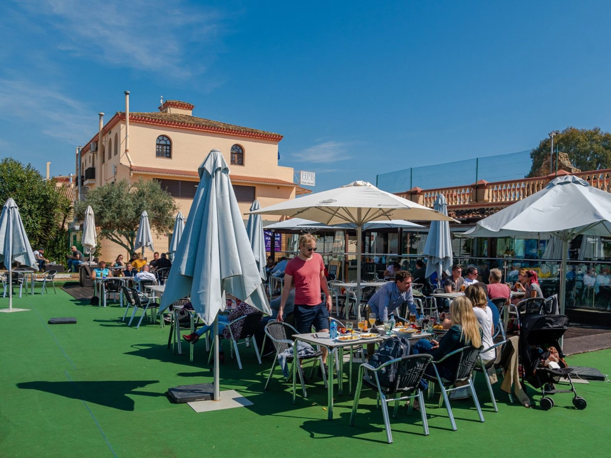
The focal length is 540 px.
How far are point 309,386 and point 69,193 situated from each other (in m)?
45.1

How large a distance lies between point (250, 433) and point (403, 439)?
1.39 meters

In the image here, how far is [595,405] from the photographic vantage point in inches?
233

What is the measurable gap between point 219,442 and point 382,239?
19915 millimetres

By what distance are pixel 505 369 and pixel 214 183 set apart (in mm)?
3840

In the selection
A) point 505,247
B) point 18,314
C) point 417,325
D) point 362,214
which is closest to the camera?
point 417,325

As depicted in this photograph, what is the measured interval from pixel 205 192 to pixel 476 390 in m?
3.97

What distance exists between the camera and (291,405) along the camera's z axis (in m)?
5.80

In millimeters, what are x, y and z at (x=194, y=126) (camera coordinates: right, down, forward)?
(-7066, -6537, 34808)

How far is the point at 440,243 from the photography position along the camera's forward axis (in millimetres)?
13068

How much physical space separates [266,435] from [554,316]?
140 inches

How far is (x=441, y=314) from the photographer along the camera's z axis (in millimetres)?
7640

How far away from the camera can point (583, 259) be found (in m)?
14.8

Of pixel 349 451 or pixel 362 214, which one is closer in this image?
pixel 349 451

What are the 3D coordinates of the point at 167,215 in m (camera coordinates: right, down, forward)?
(-7.35, -0.70, 29.03)

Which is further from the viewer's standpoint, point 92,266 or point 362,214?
point 92,266

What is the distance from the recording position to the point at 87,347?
876cm

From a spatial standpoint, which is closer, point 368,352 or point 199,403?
point 199,403

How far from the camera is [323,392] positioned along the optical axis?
6348mm

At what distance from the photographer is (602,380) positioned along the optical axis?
687 centimetres

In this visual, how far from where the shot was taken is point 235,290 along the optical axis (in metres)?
5.87

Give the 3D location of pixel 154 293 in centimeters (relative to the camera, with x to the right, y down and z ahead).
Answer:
(-324, 138, 1167)

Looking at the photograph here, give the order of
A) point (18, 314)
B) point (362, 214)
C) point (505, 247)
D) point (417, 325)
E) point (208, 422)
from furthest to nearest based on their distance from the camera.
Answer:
point (505, 247) > point (18, 314) > point (362, 214) > point (417, 325) > point (208, 422)
